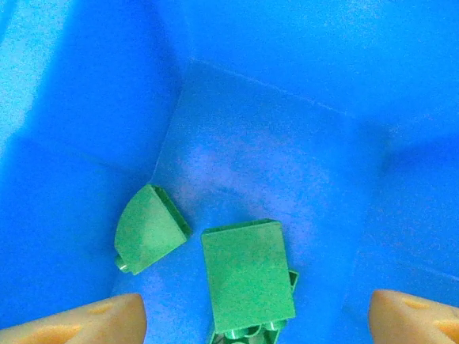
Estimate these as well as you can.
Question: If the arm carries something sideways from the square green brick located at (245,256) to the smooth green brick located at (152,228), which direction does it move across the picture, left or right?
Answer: left

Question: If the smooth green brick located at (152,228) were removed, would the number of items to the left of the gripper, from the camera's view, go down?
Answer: yes

